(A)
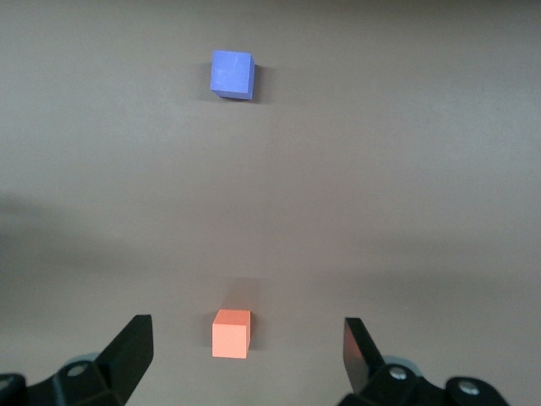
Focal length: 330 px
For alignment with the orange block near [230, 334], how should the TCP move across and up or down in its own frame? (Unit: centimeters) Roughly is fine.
Left: 6cm, down: 21cm.

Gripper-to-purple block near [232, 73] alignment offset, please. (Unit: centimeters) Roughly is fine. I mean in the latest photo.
Left: 5cm, up: 22cm.

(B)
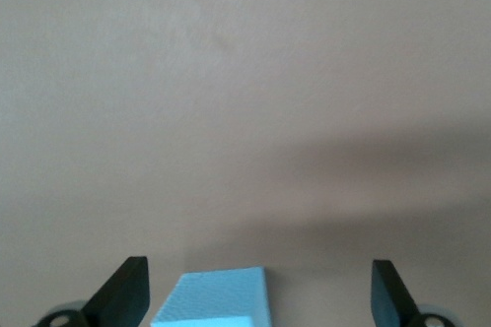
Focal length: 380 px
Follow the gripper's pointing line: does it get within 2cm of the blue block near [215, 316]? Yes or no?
No.

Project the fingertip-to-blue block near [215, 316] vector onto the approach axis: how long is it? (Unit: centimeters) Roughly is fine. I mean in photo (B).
Around 3cm.

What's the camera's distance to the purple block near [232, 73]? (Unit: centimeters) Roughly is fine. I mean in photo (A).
Around 51cm.

